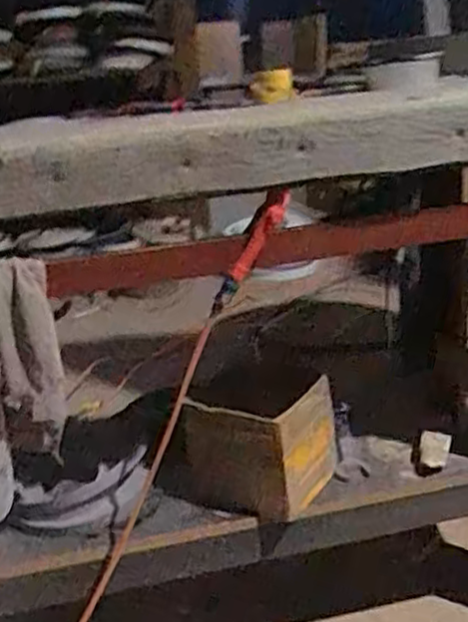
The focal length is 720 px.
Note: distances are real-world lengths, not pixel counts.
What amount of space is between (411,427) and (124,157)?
108.0cm

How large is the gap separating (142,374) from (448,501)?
1.490 m

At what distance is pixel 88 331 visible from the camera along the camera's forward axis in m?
2.825

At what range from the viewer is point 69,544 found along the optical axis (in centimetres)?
115.1

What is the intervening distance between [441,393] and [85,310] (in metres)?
1.628

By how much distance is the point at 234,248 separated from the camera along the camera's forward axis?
101.8 cm

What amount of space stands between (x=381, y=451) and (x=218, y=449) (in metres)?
0.339

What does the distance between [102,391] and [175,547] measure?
128.4 cm

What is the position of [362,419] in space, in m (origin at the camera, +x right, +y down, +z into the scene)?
(0.312, 0.263, 1.733)

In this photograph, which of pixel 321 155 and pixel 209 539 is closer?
pixel 321 155

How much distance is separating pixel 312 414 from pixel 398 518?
225 millimetres

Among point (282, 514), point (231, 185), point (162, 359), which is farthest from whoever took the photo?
point (162, 359)

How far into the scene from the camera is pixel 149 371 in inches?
99.08

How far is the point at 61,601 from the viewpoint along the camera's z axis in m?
1.149

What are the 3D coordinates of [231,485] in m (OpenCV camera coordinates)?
(-0.005, 0.289, 1.176)

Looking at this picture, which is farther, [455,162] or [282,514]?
[282,514]

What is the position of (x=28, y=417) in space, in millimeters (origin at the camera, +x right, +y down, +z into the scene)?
(-295, 153, 1025)

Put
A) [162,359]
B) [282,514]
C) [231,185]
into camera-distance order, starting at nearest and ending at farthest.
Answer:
1. [231,185]
2. [282,514]
3. [162,359]

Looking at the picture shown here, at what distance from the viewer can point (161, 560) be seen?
1.171 meters

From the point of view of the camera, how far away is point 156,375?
247.4cm

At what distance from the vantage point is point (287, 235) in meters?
1.003

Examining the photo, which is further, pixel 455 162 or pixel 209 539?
pixel 209 539

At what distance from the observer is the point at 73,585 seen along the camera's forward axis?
45.24 inches
